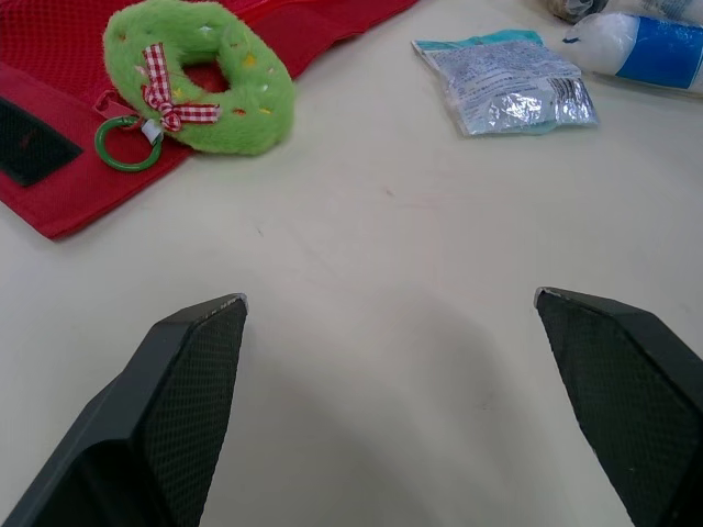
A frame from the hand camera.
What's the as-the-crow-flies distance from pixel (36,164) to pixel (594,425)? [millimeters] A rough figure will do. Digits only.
183
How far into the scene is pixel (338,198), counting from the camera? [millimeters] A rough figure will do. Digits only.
163
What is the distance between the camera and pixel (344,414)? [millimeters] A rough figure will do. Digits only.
114
